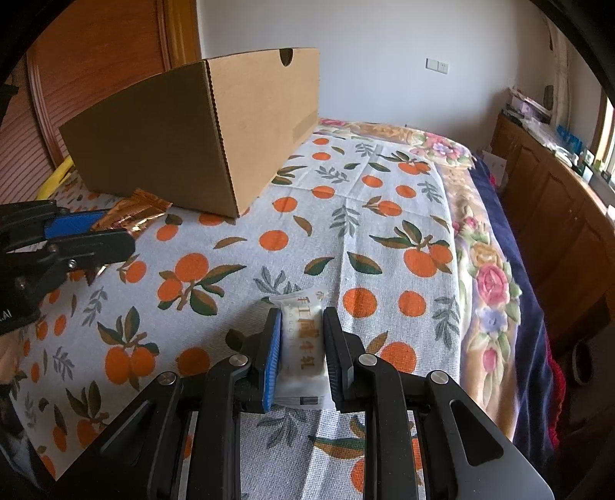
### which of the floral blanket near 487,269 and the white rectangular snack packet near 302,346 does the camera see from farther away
floral blanket

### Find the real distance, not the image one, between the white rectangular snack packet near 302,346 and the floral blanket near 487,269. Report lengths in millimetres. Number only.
571

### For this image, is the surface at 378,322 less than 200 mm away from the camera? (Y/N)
Y

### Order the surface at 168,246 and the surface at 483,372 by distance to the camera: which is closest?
surface at 168,246

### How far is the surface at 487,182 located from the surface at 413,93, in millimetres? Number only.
1113

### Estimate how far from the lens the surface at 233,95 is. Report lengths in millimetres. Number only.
121

